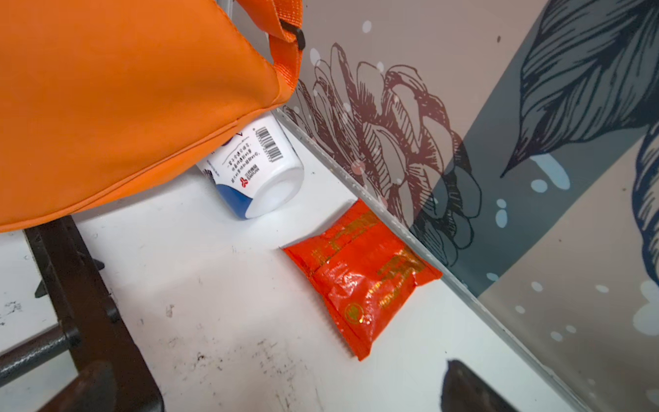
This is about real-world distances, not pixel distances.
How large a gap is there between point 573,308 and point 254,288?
0.243m

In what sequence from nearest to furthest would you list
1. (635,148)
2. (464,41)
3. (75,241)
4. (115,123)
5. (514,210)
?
1. (115,123)
2. (75,241)
3. (635,148)
4. (464,41)
5. (514,210)

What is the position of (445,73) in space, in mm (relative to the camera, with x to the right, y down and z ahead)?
(93, -103, 288)

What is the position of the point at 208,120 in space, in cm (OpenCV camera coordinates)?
(-7.3, -4.8, 18.8)

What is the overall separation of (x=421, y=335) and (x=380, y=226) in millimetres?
77

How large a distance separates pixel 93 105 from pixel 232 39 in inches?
2.83

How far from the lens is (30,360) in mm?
143

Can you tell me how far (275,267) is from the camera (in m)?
0.245

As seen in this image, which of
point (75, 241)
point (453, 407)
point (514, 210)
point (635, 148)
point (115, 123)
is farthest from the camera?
point (514, 210)

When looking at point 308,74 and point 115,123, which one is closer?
point 115,123

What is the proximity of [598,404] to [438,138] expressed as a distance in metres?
0.227

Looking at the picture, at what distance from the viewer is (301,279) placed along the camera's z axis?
0.245m

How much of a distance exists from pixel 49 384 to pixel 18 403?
0.013 metres

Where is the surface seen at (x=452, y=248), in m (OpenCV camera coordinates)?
(0.116, 0.037, 0.352)

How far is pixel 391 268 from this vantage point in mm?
250

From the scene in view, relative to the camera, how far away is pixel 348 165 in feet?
1.369

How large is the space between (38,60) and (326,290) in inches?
7.68

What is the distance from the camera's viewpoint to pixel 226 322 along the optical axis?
0.205 metres

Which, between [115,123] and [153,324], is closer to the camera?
[115,123]

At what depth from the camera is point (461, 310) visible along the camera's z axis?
27.5 centimetres

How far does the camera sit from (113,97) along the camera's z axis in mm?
136

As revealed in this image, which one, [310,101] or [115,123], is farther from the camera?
[310,101]

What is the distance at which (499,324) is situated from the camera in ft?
1.123
